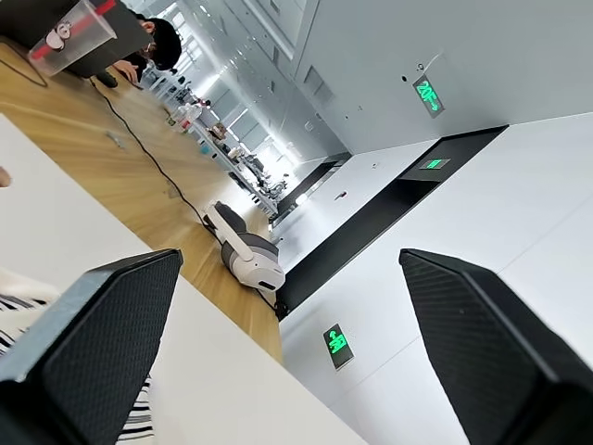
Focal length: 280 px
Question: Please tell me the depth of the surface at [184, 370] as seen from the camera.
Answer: 322 mm.

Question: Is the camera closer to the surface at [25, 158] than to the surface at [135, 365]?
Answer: No.

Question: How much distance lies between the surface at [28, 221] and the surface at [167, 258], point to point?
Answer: 309 mm.

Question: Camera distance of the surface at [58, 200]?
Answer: 352 mm.

